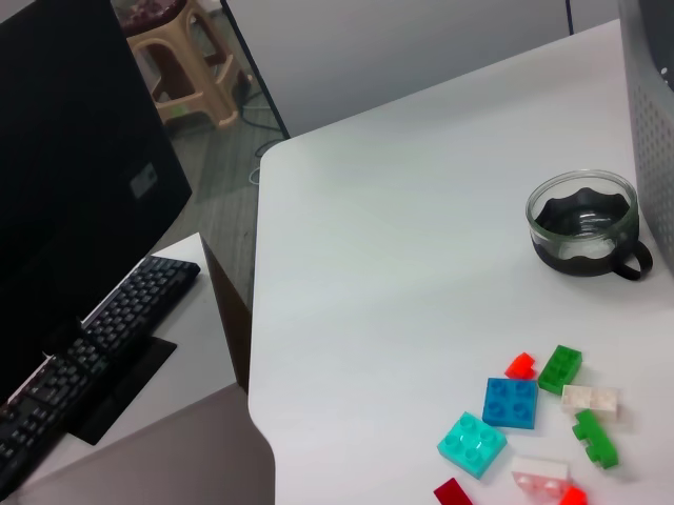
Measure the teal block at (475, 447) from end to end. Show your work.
Real size: about 3.2 cm
Edges: (451, 429), (492, 460)
Size in the image = sqrt((492 - 451)^2 + (460 - 429)^2) = 51 px
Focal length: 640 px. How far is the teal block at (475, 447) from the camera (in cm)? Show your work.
Distance = focal length * real size / size in the image = 640 * 3.2 / 51 = 40.2 cm
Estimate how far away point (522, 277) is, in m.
0.490
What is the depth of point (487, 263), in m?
0.513
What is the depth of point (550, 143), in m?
0.590
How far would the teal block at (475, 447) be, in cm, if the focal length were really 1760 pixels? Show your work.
Distance = focal length * real size / size in the image = 1760 * 3.2 / 51 = 110.4 cm
